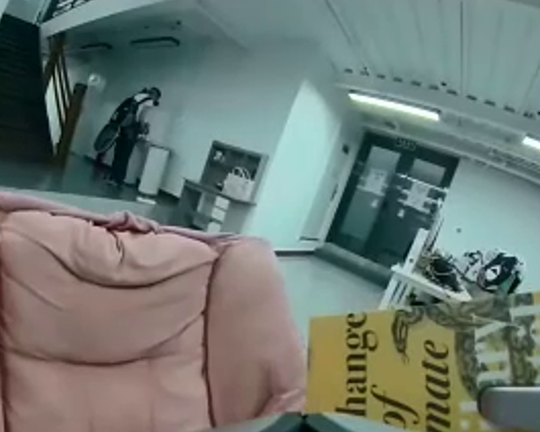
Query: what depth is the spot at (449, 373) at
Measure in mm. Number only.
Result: 187
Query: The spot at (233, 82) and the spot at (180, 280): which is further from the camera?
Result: spot at (233, 82)
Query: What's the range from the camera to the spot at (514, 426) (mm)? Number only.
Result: 131
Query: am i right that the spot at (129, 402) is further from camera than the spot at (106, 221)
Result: no
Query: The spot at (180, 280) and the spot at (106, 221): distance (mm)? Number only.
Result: 163
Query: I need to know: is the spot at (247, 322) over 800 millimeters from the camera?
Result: no
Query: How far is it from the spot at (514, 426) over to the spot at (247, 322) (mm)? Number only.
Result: 456
